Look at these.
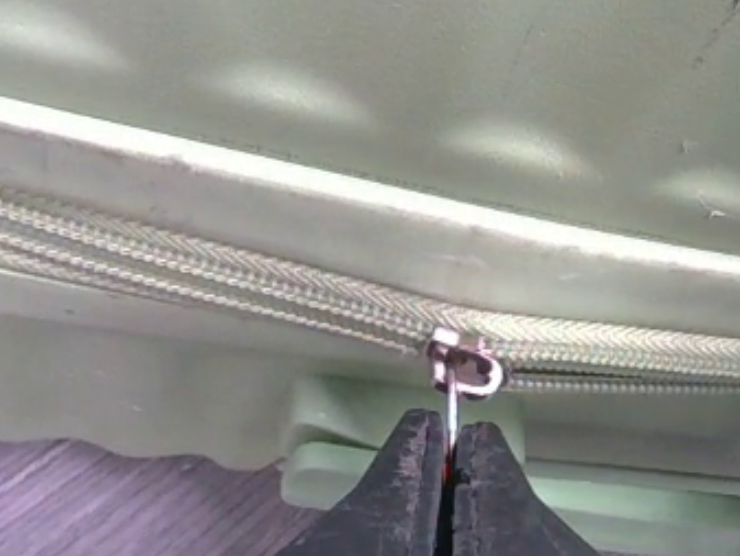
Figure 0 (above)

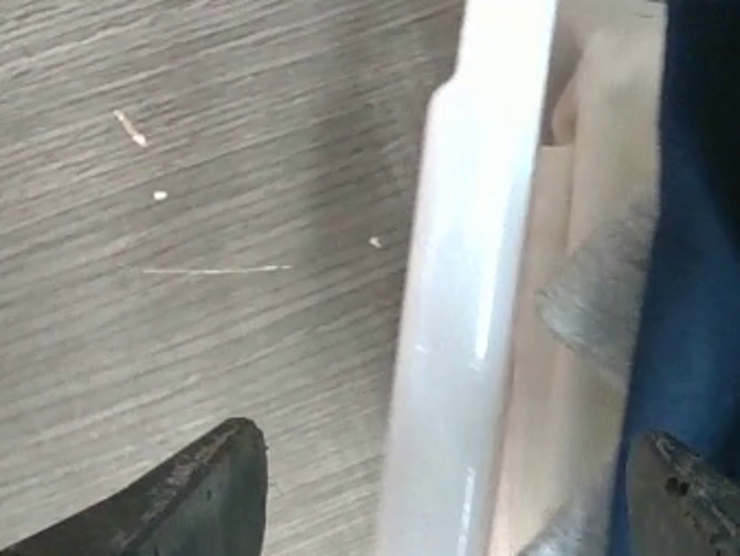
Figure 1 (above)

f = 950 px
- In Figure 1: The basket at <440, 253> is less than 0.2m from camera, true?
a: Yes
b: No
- a
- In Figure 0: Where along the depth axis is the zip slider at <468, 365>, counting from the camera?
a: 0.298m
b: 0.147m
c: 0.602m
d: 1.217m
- b
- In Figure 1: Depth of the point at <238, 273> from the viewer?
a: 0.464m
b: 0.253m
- b
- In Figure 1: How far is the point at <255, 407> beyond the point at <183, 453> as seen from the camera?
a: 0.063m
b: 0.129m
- b
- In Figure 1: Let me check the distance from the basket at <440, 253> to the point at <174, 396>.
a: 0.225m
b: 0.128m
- b
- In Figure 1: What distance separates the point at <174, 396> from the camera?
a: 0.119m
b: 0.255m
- b
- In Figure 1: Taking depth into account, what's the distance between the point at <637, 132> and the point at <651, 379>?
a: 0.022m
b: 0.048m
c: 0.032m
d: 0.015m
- b
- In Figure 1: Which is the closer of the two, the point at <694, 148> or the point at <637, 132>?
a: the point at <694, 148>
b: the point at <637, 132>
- a
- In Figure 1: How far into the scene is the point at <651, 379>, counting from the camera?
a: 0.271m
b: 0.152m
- b
